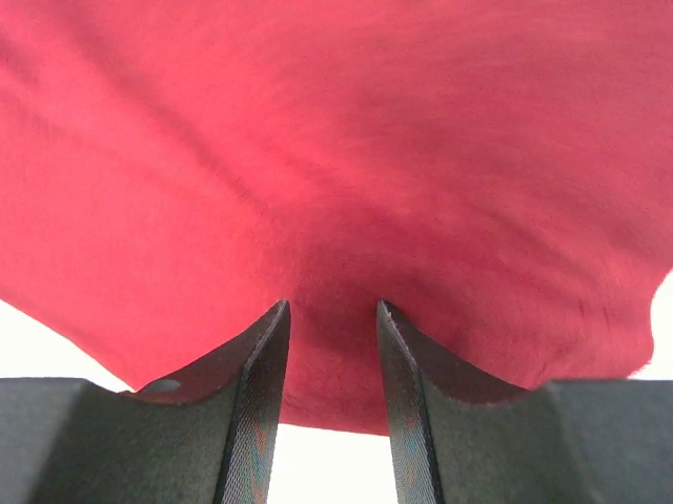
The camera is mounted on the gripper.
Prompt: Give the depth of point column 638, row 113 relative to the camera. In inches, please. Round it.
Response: 4 in

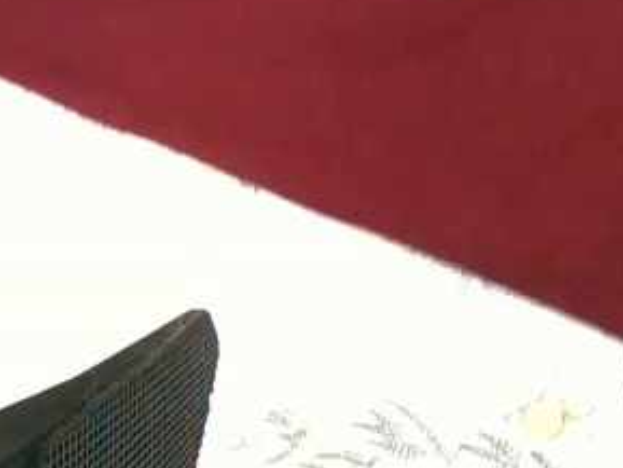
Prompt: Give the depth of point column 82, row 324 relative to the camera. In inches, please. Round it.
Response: 11 in

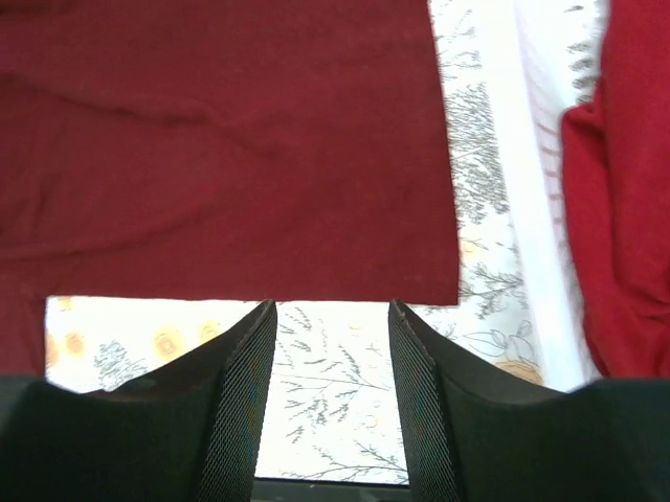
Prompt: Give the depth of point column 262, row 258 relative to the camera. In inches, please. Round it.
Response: 12 in

